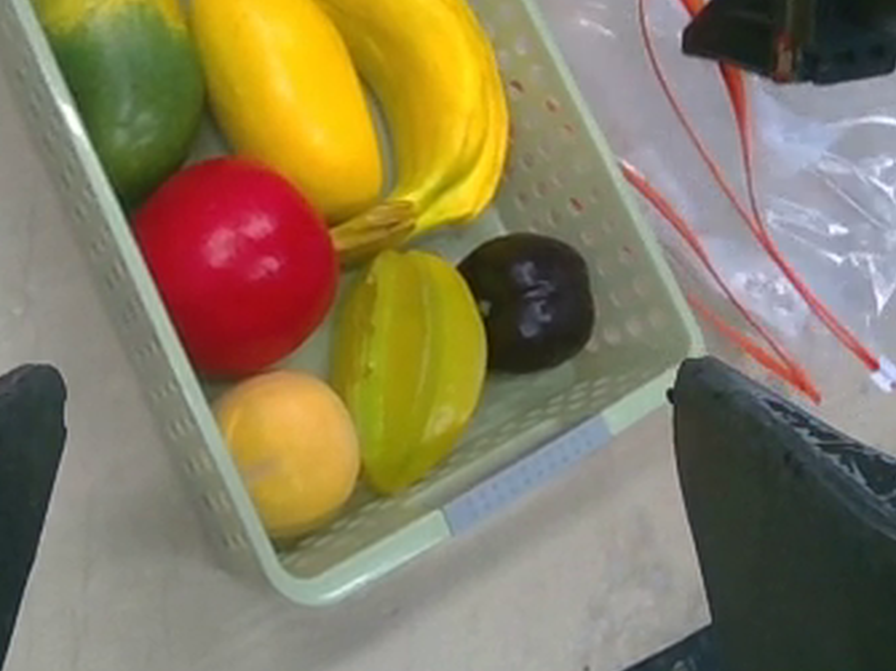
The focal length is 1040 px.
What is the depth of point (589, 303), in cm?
45.9
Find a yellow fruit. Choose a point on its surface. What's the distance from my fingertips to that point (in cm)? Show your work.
Where the fingertips would meet: at (365, 382), depth ≈ 14.8 cm
Yellow fruit: at (287, 426), depth ≈ 36.8 cm
Ahead = object depth - fingertip depth = 36.8 - 14.8 = 22.0 cm
Right of the fingertips ≈ -4.0 cm
Down from the fingertips ≈ 5.3 cm
Straight-line distance = √(ahead² + right² + down²) = √(22.0² + (-4.0)² + 5.3²) = 23.0 cm
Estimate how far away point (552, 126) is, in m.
0.46
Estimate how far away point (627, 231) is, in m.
0.45
